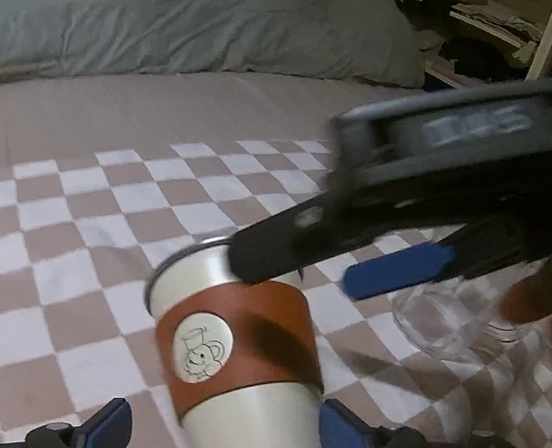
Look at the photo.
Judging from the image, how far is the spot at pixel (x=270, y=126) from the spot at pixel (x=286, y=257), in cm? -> 66.5
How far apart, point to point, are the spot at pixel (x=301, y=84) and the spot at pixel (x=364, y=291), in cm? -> 94.5
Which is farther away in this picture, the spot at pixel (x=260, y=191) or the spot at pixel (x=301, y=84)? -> spot at pixel (x=301, y=84)
